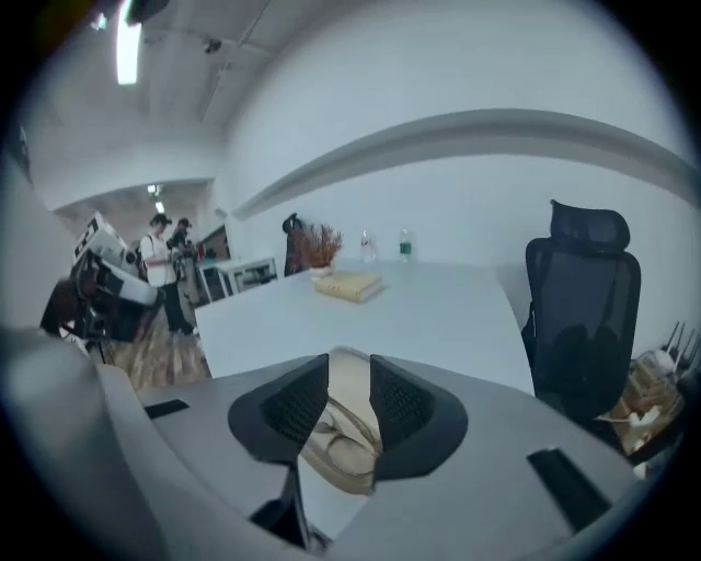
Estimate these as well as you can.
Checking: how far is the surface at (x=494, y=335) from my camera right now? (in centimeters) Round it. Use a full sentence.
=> The depth of the surface at (x=494, y=335) is 28 centimeters.
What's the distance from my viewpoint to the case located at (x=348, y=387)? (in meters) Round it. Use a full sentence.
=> Measured from the camera, the case located at (x=348, y=387) is 0.19 meters away.
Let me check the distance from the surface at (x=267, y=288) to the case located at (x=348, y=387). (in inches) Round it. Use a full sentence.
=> Measured point to point, the surface at (x=267, y=288) and the case located at (x=348, y=387) are 27 inches apart.
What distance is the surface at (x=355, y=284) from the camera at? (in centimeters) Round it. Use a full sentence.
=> From where the picture was taken, the surface at (x=355, y=284) is about 55 centimeters away.
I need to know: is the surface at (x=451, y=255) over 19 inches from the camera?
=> Yes.
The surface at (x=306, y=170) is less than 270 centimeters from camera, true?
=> Yes.
